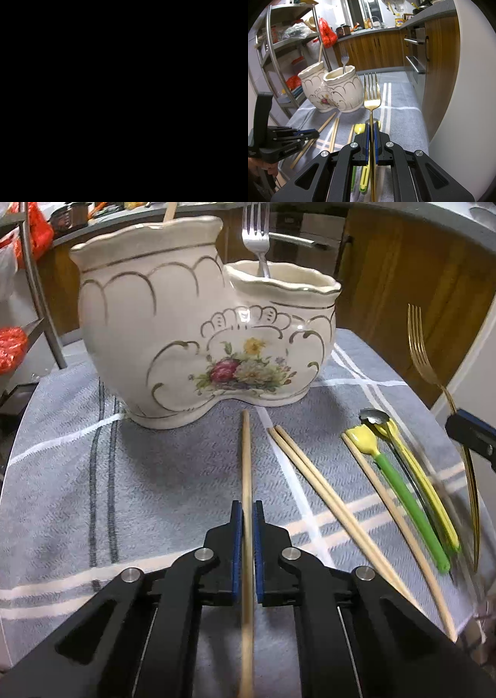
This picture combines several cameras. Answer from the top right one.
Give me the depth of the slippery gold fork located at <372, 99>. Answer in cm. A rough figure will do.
16 cm
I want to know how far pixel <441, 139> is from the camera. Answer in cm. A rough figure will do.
17 cm
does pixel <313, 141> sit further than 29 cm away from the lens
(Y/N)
N
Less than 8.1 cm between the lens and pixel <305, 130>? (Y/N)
N
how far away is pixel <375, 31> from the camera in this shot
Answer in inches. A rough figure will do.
47 in
